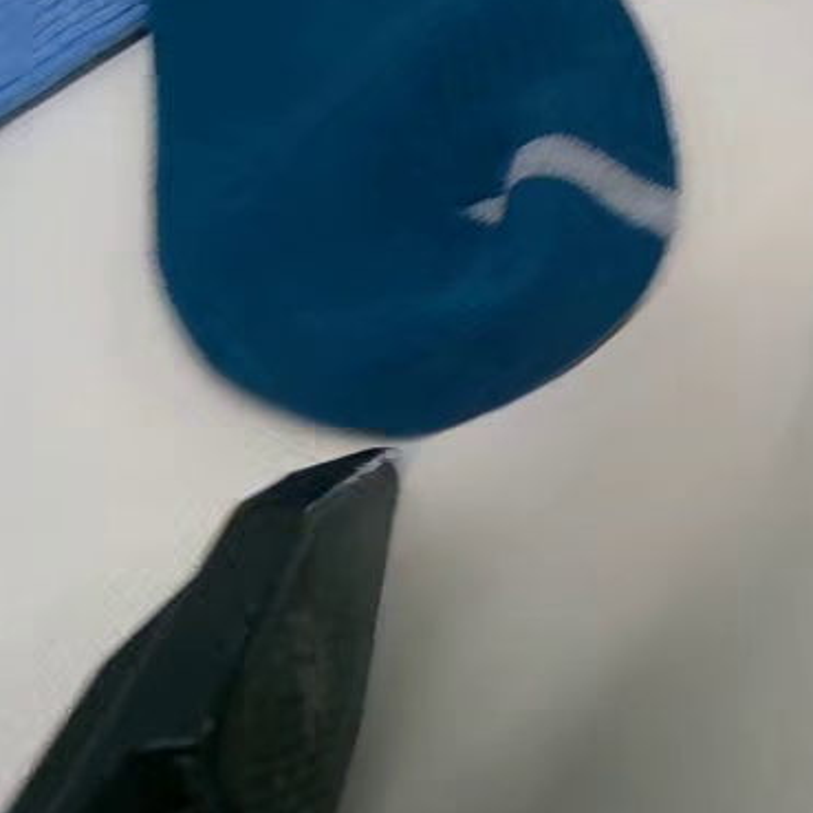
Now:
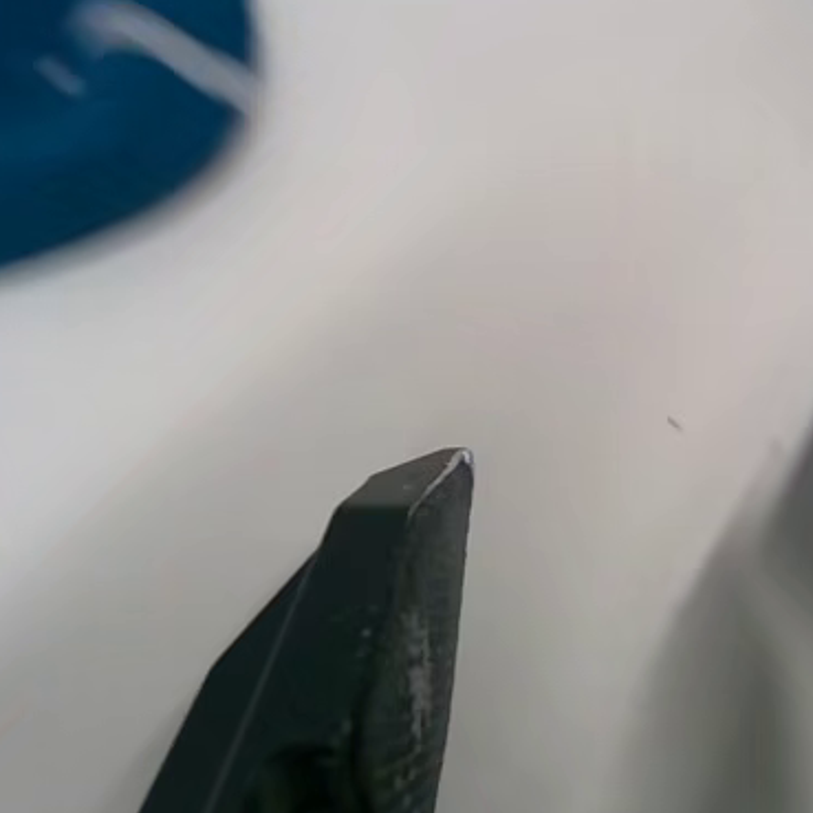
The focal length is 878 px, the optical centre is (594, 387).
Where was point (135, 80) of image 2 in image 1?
[571, 217]
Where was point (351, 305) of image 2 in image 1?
[799, 470]
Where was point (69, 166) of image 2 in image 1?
[508, 315]
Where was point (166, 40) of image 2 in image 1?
[599, 171]
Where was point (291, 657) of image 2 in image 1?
on the gripper
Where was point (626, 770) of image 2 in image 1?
out of view
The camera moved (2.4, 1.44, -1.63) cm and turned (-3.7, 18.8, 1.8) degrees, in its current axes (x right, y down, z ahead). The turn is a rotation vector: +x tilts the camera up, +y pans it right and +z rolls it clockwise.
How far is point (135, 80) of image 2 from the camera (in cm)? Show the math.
Same point in image 1: (571, 217)
Lens distortion: small
With the camera's turn undone = (571, 217) rotated by (3.7, -18.8, -1.8) degrees = (259, 149)
Shift in x = 259 - 135 = 124 px
Pixels from centre = 259 - 594 = -335 px
Depth = (focal length · move right - pixels from centre · move ahead) / shift = (878 · 2.4 - (-335) · (-1.63)) / 124 = (2107.2 - 546.05) / 124 = 1561.15 / 124 = 12.6 cm
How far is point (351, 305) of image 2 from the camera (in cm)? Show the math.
Same point in image 1: (799, 470)
Lens distortion: small
With the camera's turn undone = (799, 470) rotated by (3.7, -18.8, -1.8) degrees = (508, 410)
Shift in x = 508 - 351 = 157 px
Pixels from centre = 508 - 594 = -86 px
Depth = (focal length · move right - pixels from centre · move ahead) / shift = (878 · 2.4 - (-86) · (-1.63)) / 157 = (2107.2 - 140.18) / 157 = 1967.02 / 157 = 12.5 cm
